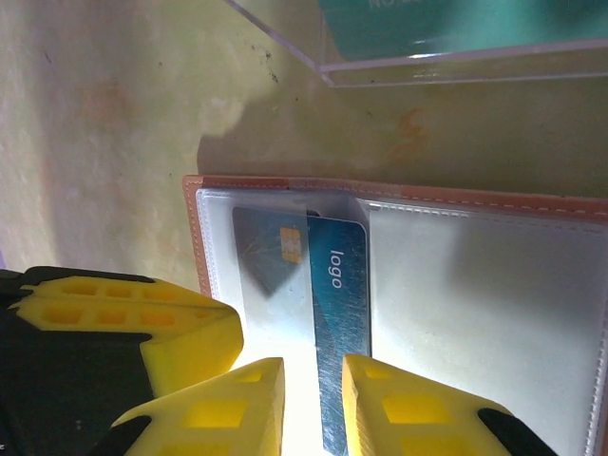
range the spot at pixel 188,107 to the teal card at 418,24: 9.9 cm
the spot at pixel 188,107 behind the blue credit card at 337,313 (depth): 4.1 cm
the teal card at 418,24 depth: 8.5 cm
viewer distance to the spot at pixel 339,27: 10.0 cm
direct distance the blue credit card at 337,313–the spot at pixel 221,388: 4.6 cm
